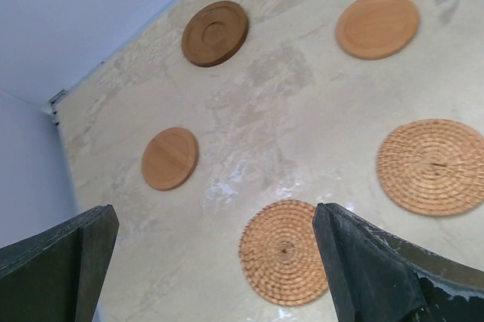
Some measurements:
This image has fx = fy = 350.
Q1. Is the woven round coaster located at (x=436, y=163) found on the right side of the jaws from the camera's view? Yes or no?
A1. Yes

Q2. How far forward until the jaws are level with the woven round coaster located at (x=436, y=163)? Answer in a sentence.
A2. Along the gripper's pointing direction, the woven round coaster located at (x=436, y=163) lies ahead of the fingertips by 13.2 cm.

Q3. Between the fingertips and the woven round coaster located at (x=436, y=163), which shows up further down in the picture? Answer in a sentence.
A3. In the picture, the fingertips appear further down.

